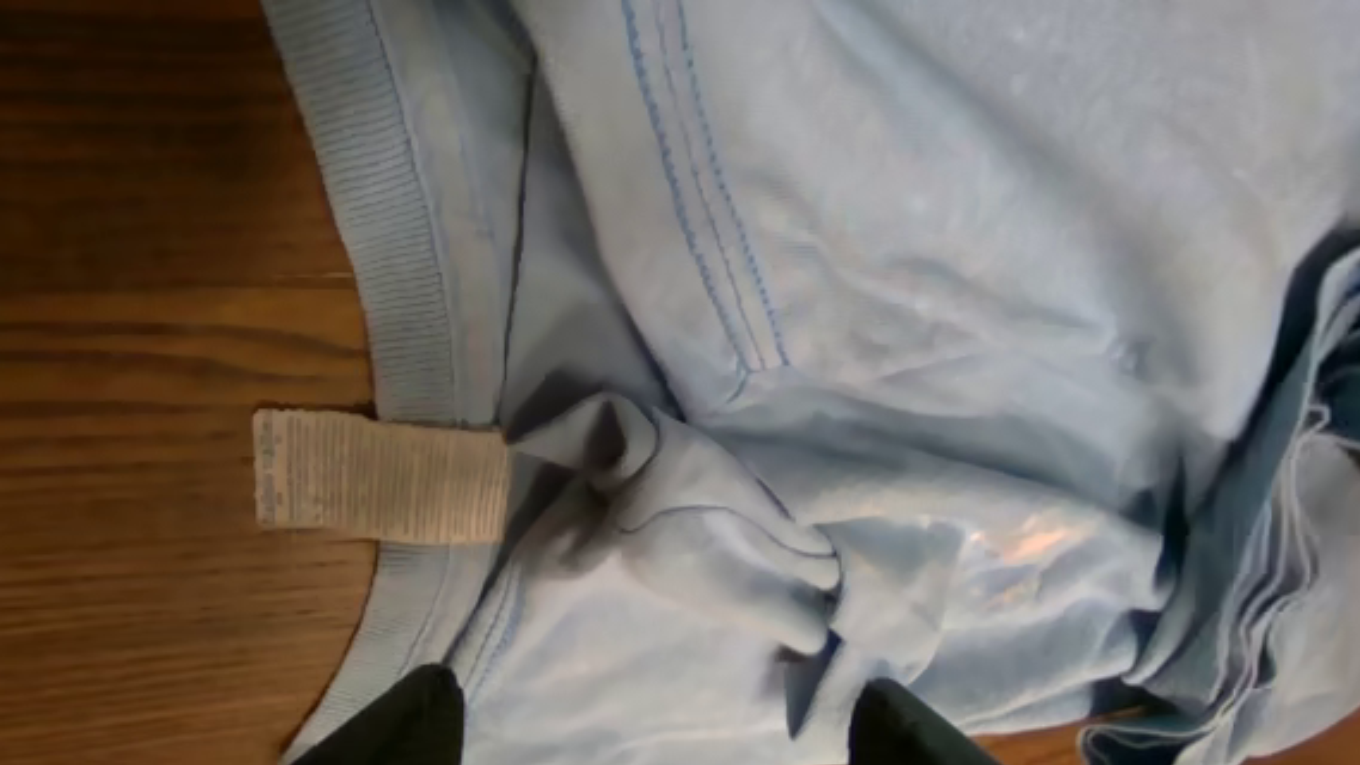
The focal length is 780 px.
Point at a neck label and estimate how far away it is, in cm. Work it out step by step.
Pixel: (374, 474)
Endpoints: (253, 464), (507, 495)
Apparent span = √((507 - 253)² + (495 - 464)²) = 256 px
Real span ≈ 4.9 cm
Depth = focal length · real span / apparent span = 780 · 4.9 / 256 = 14.9 cm
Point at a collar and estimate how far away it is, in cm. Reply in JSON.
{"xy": [412, 240], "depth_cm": 13.4}
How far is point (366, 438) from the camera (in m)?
0.151
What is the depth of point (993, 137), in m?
0.151
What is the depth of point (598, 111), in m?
0.131
